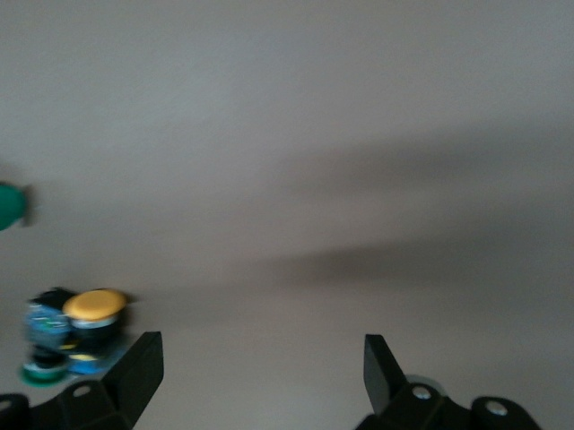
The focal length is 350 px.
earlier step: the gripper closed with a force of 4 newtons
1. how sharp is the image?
pretty blurry and a bit dim
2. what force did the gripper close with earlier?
it closed with a force of 4 newtons.
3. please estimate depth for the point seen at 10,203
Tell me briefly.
10.6 inches or so.
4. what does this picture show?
it shows a robot gripper's black fingers over a mostly bare grey surface, with a few small colourful objects off to the left.
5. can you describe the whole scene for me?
a plain greyish surface fills most of the view, with soft dark shadows stretching across the right side. at the lower left there's a small cluster of blurry items in blue, black and green with a round yellow-orange top, and a green rounded thing pokes in at the left edge. two black gripper fingers show at the bottom.
